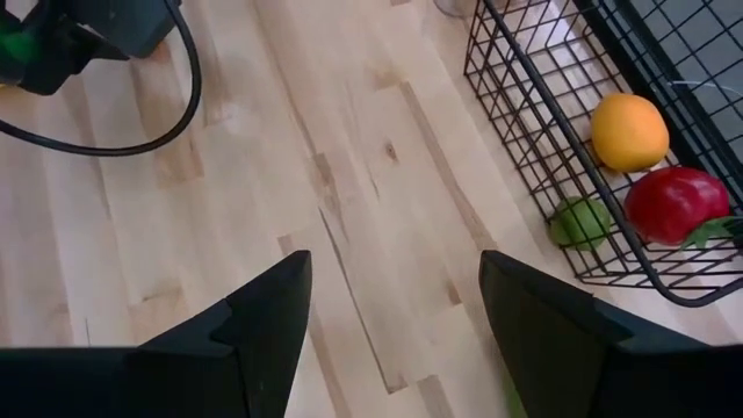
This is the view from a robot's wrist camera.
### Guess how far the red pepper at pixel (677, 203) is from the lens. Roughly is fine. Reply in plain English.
It's 0.30 meters away.

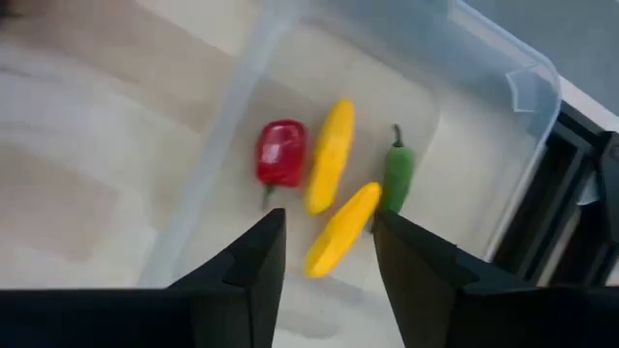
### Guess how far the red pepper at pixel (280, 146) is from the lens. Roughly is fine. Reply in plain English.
It's 0.15 meters away.

